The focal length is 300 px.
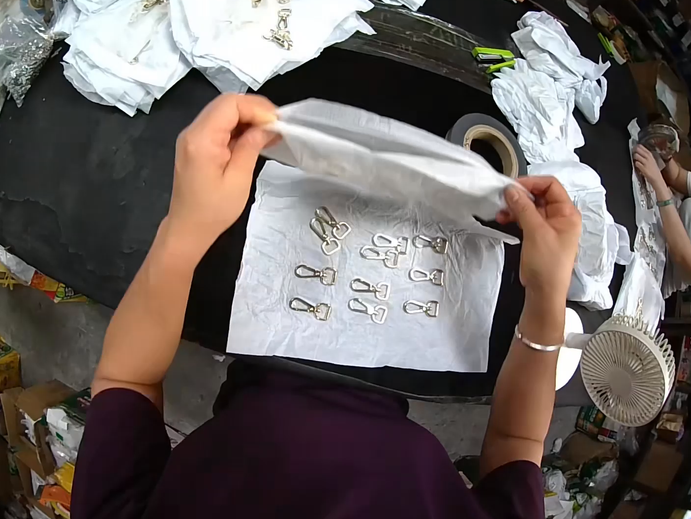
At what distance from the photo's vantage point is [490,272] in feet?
1.24

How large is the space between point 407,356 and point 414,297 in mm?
74

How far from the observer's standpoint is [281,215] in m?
0.36

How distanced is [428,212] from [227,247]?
0.825ft

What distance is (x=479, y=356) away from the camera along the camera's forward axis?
37.0 centimetres

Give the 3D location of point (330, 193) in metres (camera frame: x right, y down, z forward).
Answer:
(-0.017, -0.080, 0.362)

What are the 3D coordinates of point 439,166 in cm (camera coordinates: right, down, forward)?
(8.3, -8.0, 24.5)

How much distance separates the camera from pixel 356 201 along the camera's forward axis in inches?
14.37

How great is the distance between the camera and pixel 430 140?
9.45 inches

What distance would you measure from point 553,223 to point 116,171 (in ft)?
1.77

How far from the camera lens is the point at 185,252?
21.7 cm

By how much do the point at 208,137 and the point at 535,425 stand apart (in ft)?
1.39

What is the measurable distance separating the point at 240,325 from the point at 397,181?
0.734ft

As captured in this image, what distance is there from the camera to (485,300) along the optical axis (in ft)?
1.24

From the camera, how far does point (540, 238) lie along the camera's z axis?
0.23 metres

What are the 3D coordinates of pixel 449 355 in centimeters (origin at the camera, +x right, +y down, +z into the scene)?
(13.7, 12.4, 36.3)

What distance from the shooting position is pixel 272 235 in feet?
1.16

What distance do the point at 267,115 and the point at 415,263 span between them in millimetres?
254
